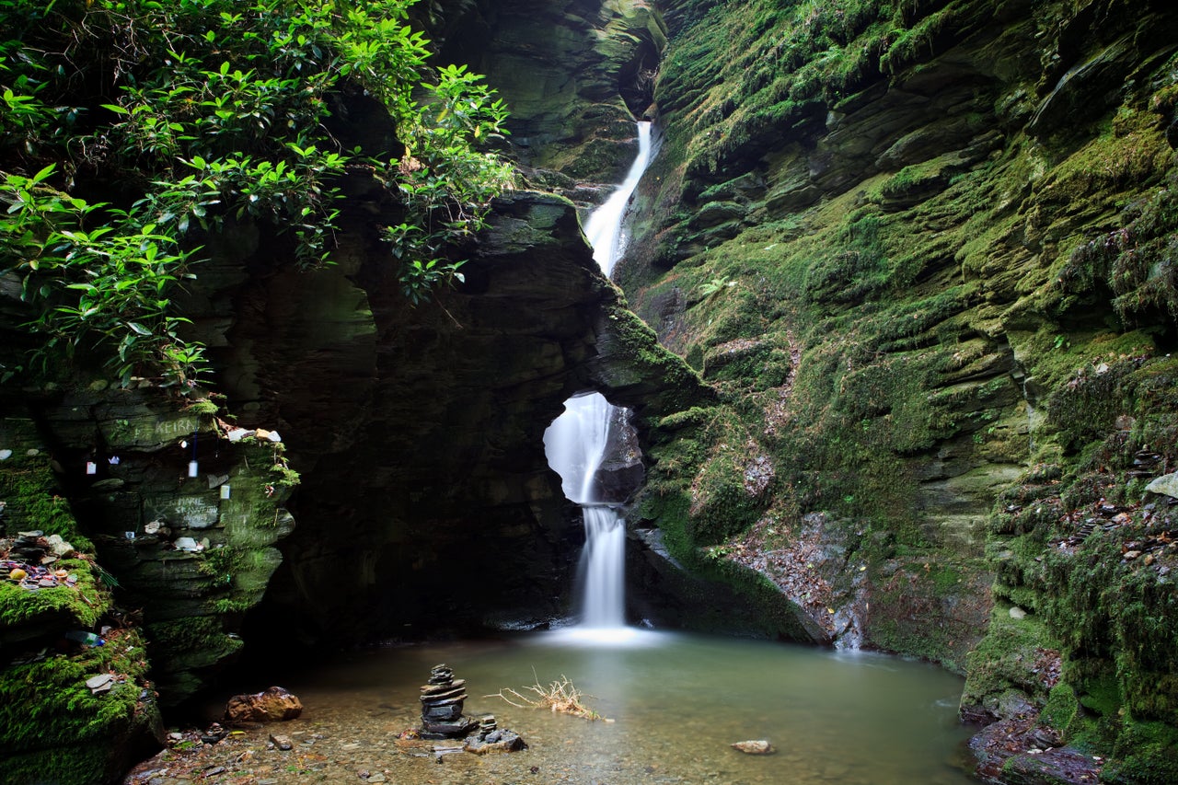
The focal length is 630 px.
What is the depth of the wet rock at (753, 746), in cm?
492.2
